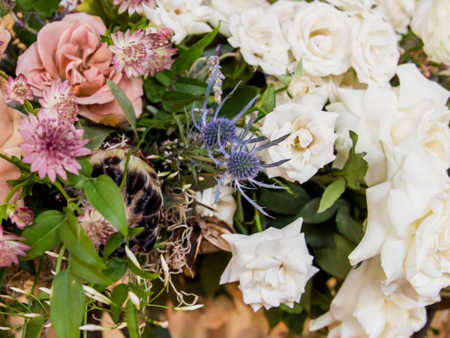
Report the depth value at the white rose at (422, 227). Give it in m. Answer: The camera is 0.531 meters from the white rose at (422, 227).
